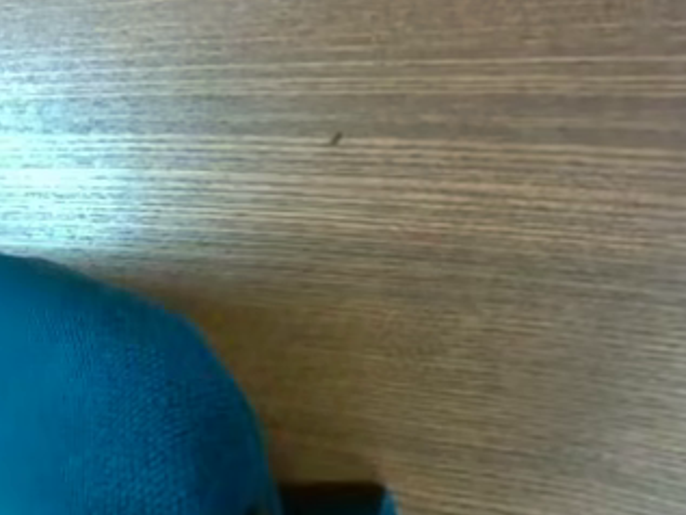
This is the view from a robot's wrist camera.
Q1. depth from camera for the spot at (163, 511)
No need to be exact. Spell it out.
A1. nine centimetres

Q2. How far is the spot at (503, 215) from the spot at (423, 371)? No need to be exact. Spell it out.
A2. five centimetres

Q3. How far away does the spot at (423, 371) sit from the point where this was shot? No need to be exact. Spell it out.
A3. twenty-three centimetres

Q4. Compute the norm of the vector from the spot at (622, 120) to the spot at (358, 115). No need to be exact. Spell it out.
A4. eight centimetres

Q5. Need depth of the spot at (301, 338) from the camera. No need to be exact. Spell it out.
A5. twenty-four centimetres

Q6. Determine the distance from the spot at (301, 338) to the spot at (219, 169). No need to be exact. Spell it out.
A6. six centimetres

